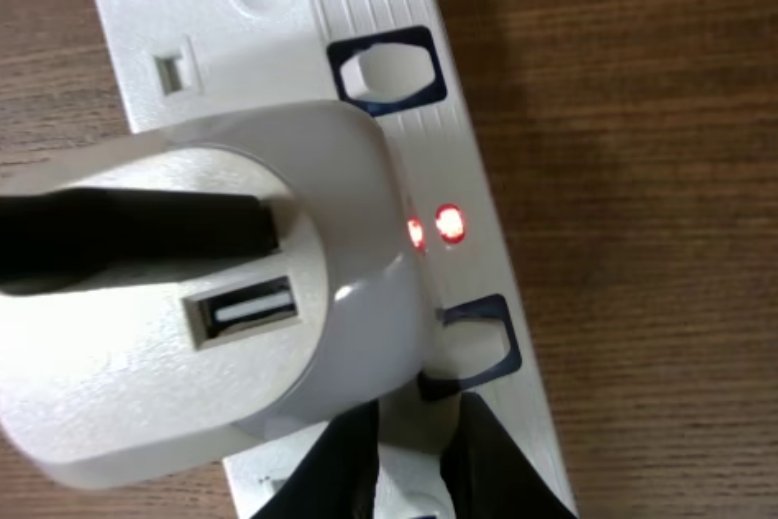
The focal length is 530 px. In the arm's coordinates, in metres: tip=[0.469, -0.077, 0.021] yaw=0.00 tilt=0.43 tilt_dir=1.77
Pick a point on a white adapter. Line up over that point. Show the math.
White adapter: pixel (150, 378)
Where the gripper would land: (417, 410)
Error right in the image ~ -0.033 m
Error up in the image ~ 0.014 m
Image right, in the arm's axes = (cos(yaw), sin(yaw)) = (cos(0.00), sin(0.00)) = (1.000, 0.000)
Image up, in the arm's axes = (-sin(yaw), cos(yaw)) = (0.000, 1.000)
Move = error right * image right + error up * image up = -0.033 * (1.000, 0.000) + 0.014 * (0.000, 1.000) = (-0.033, 0.014) m
New position = tip + move = (0.469, -0.077) + (-0.033, 0.014) = (0.436, -0.063) m
Distance to move = sqrt((-0.033)**2 + 0.014**2) = 0.036 m
Lined up before the move (within 0.02 m)? 0.036 >= 0.02, so no
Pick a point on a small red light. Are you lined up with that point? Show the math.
Small red light: pixel (448, 214)
Where the gripper would land: (417, 410)
Error right in the image ~ 0.005 m
Error up in the image ~ 0.036 m
Image right, in the arm's axes = (cos(yaw), sin(yaw)) = (cos(0.00), sin(0.00)) = (1.000, 0.000)
Image up, in the arm's axes = (-sin(yaw), cos(yaw)) = (0.000, 1.000)
Move = error right * image right + error up * image up = 0.005 * (1.000, 0.000) + 0.036 * (0.000, 1.000) = (0.005, 0.036) m
New position = tip + move = (0.469, -0.077) + (0.005, 0.036) = (0.474, -0.041) m
Distance to move = sqrt(0.005**2 + 0.036**2) = 0.036 m
Lined up (within 0.02 m)? 0.036 >= 0.02, so no
